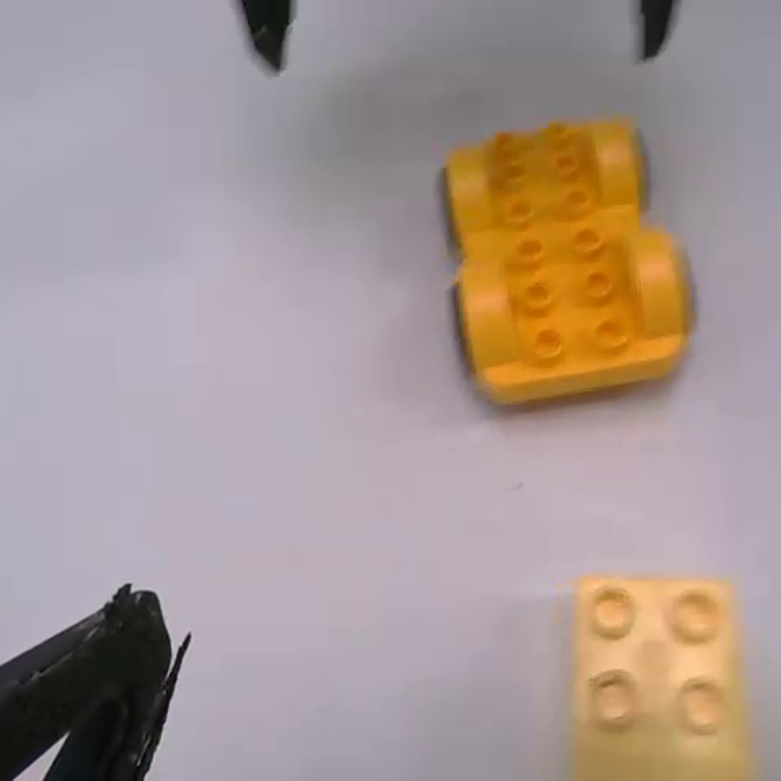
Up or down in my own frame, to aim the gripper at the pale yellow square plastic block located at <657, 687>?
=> down
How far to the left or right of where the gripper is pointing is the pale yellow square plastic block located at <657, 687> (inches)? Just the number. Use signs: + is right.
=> 1.4
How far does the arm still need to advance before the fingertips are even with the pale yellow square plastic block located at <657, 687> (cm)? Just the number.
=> 1.4
